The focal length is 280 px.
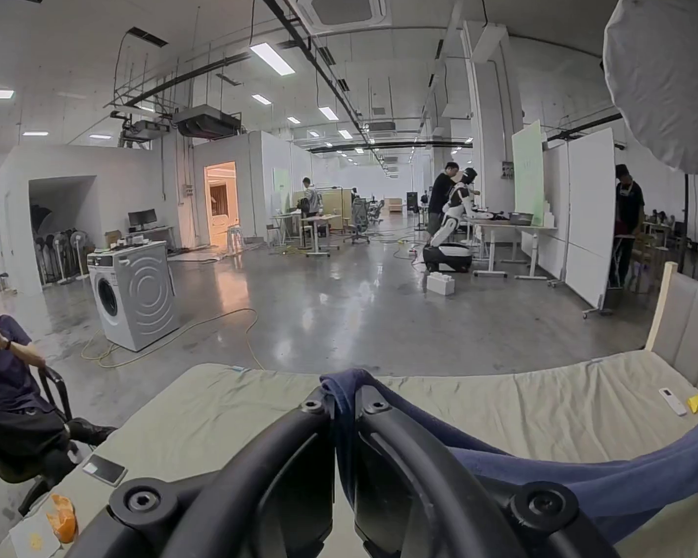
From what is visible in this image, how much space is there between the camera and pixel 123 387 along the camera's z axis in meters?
1.409

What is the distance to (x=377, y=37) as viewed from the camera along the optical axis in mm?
4647

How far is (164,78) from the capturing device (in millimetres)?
4274

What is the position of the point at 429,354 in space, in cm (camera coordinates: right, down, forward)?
(57.3, 54.7, 190.8)

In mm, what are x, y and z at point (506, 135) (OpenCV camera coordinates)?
(3277, -2926, 4696)

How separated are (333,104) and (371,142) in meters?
1.501

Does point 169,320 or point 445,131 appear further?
point 445,131

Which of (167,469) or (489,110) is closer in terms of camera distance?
(167,469)

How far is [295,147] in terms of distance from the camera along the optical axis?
282.96 inches

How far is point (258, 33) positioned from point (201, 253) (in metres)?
4.907

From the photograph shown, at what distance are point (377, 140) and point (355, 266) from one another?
468.7cm

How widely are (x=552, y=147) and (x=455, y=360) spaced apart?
321.3cm

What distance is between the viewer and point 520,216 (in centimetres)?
318.7

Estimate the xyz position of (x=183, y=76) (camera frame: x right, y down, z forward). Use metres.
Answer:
(-3.044, -3.677, 3.602)

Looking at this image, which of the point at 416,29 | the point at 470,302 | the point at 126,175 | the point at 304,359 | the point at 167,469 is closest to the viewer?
the point at 167,469

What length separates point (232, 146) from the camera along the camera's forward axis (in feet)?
20.667

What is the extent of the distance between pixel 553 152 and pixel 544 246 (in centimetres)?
135.7

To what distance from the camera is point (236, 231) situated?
6058 millimetres

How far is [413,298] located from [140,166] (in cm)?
724.3

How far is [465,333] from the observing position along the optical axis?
214.6 centimetres

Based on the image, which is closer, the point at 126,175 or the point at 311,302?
the point at 311,302

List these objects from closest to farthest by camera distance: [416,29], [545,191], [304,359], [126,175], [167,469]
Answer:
1. [167,469]
2. [304,359]
3. [545,191]
4. [416,29]
5. [126,175]

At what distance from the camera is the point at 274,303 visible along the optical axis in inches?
119.62
